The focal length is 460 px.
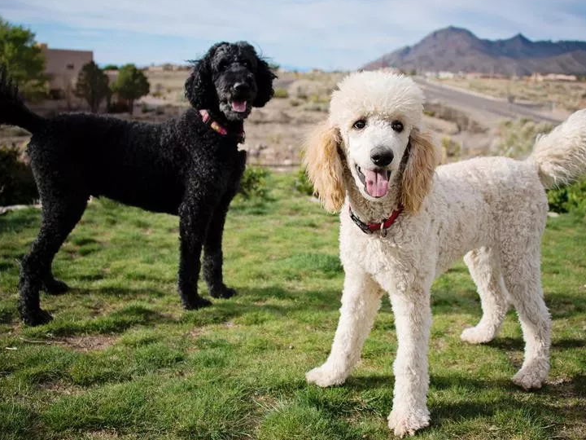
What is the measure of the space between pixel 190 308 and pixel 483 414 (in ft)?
9.49

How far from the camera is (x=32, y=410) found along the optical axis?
301 cm

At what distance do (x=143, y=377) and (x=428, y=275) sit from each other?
221cm

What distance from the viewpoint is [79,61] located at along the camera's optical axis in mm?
25660

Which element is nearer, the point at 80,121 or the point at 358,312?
the point at 358,312

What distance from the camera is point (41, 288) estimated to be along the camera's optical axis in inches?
198

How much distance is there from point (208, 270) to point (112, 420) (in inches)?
88.5

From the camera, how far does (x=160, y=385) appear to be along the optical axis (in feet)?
11.0

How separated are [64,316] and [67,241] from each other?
2436 mm

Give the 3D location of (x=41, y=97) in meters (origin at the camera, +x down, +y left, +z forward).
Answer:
(-5.56, 11.37, 20.90)

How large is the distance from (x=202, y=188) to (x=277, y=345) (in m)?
1.68

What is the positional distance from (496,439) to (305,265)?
11.1 feet

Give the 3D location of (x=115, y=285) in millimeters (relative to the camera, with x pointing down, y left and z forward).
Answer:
(732, 1989, 5178)

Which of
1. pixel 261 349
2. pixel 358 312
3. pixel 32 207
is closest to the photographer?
pixel 358 312

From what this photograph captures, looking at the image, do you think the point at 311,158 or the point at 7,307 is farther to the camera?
the point at 7,307

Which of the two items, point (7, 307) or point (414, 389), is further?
point (7, 307)

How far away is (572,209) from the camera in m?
8.68

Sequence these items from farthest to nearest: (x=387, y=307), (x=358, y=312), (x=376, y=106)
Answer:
(x=387, y=307), (x=358, y=312), (x=376, y=106)

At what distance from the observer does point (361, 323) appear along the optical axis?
3364mm

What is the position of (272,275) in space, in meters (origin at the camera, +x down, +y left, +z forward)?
(0.68, 0.26, 5.72)

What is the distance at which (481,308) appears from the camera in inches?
194

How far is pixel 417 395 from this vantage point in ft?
9.78

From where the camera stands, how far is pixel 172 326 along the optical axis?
4.39 meters
